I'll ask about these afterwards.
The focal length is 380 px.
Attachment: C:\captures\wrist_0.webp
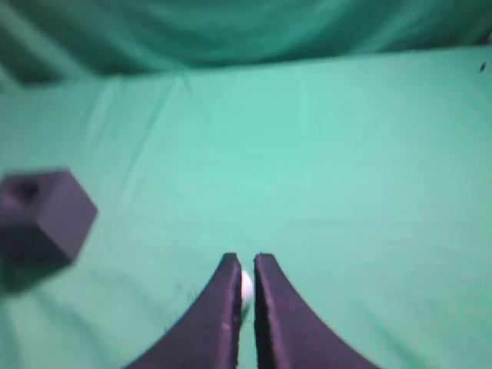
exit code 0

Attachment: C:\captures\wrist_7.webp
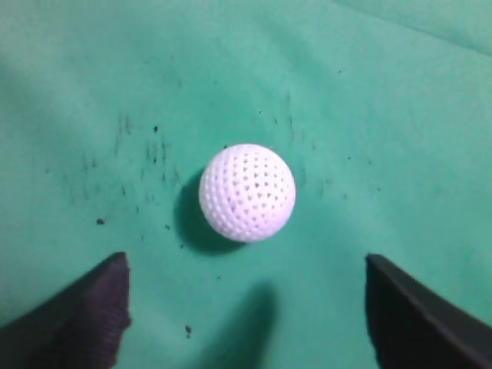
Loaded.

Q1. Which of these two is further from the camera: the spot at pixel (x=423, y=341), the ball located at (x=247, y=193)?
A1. Comparing how far the spot at pixel (x=423, y=341) and the ball located at (x=247, y=193) are from the camera, the farther is the ball located at (x=247, y=193).

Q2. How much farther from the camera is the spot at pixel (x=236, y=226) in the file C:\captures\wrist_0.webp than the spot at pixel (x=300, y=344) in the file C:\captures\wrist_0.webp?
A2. The camera's distance to the spot at pixel (x=236, y=226) in the file C:\captures\wrist_0.webp is greater than its distance to the spot at pixel (x=300, y=344) in the file C:\captures\wrist_0.webp by 365 mm.

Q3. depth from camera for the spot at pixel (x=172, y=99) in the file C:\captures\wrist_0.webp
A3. The depth of the spot at pixel (x=172, y=99) in the file C:\captures\wrist_0.webp is 675 mm.

